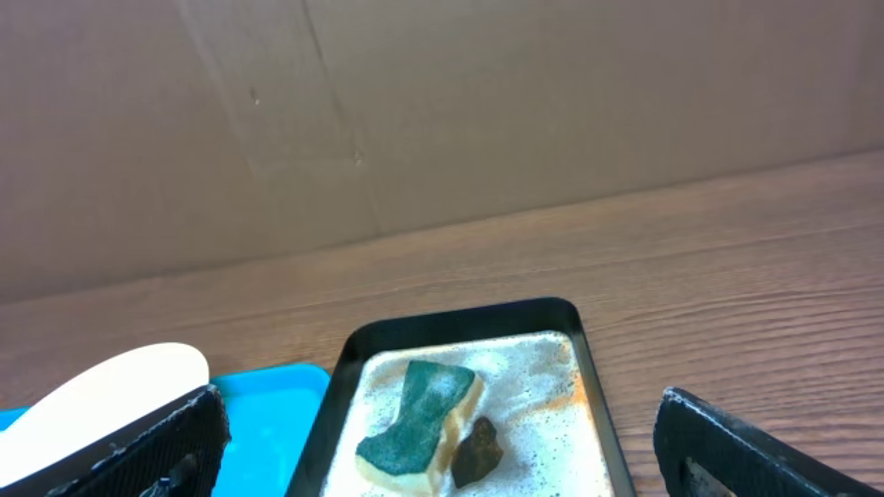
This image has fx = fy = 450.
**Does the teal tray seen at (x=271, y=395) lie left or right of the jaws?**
Left!

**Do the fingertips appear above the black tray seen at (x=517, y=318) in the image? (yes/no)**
No.

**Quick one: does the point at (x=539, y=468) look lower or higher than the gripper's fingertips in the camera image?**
In the camera image, the point at (x=539, y=468) appears lower than the gripper's fingertips.

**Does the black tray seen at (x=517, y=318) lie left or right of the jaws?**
Right!

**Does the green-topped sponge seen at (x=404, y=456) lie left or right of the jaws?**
Left!

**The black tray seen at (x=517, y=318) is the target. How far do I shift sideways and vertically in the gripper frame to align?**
Move the gripper 2.5 in to the right and 5.3 in down.

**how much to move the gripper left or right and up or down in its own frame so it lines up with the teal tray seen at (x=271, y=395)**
To center the teal tray seen at (x=271, y=395) on the tool axis, the gripper moves 5.8 in to the left and 8.2 in down.

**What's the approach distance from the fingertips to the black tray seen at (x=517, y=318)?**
9.4 in from the fingertips.

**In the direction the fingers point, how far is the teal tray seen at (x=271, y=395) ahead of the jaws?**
About 8.9 in along the axis.

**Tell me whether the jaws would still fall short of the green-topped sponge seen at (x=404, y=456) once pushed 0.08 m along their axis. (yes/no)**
yes

